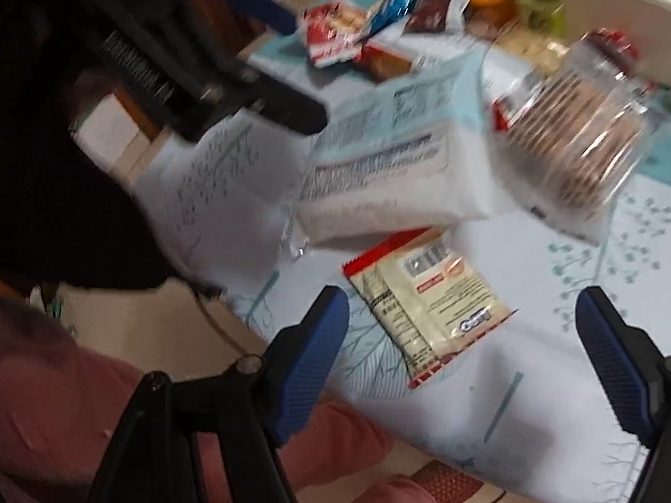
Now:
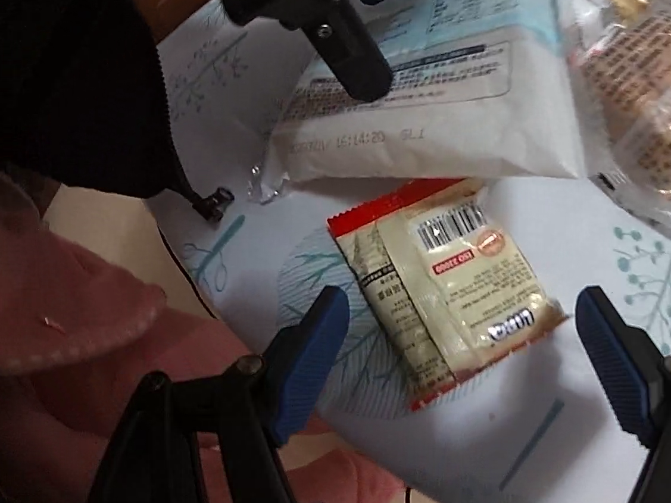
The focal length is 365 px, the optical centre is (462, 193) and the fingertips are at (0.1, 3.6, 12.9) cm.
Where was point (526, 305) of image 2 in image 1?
[483, 306]
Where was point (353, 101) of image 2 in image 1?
[348, 182]
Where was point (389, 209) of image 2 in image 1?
[383, 253]
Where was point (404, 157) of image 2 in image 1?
[387, 218]
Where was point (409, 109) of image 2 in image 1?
[386, 185]
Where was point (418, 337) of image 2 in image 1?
[412, 336]
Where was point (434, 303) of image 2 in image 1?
[420, 312]
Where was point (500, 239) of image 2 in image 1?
[460, 264]
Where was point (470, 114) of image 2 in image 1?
[424, 185]
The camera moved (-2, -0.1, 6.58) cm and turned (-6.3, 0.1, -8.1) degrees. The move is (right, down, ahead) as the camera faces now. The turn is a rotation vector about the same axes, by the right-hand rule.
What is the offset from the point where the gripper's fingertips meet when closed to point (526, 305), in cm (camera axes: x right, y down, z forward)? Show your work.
Match in image 1: (483, 306)
Lens distortion: small
Corrected for the turn = (483, 306) rotated by (6.3, -0.1, 8.1) degrees = (469, 265)
Shift in x = 469 - 526 = -57 px
Pixels from centre = 469 - 462 = 7 px
Depth = (focal length × move right - pixels from centre × move ahead) / shift = (365 × (-2) - 7 × 6.58) / (-57) = (-730 - 46.06) / (-57) = -776.06 / (-57) = 13.6 cm
Right of the camera ≈ 2.5 cm
Down from the camera ≈ 4.3 cm
Offset = (right, down, depth) - fingertips = (2.5, 4.3, 13.6) - (0.1, 3.6, 12.9) = (2.4, 0.7, 0.7) cm
Between the fingers? maybe
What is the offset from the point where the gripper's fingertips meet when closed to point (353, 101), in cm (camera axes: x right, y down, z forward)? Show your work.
Match in image 1: (348, 182)
Lens distortion: too large to triangulate
Depth ≈ 14.2 cm
Right of the camera ≈ -4.4 cm
Down from the camera ≈ -3.8 cm
Offset = (right, down, depth) - fingertips = (-4.4, -3.8, 14.2) - (0.1, 3.6, 12.9) = (-4.5, -7.4, 1.3) cm
Between the fingers? no
